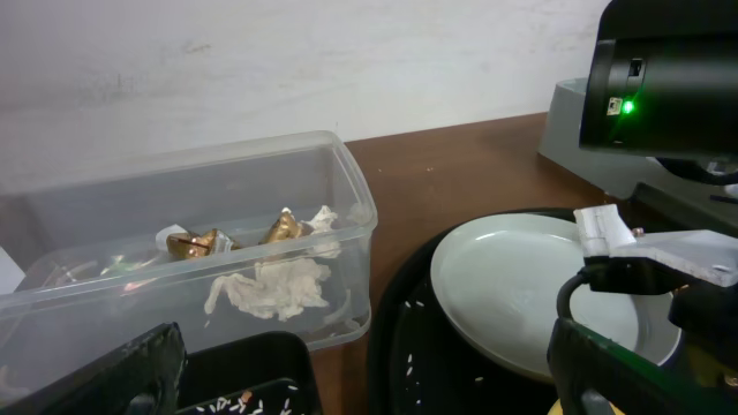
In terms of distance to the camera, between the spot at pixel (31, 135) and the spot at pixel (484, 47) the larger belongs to the spot at pixel (484, 47).
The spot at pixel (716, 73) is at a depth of 13.0 centimetres.
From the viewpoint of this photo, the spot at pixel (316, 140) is 38.2 centimetres away.
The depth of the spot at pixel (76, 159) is 53.9 centimetres.
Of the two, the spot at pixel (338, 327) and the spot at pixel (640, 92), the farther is the spot at pixel (338, 327).
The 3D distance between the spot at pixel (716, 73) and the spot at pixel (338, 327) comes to 26.3 centimetres.
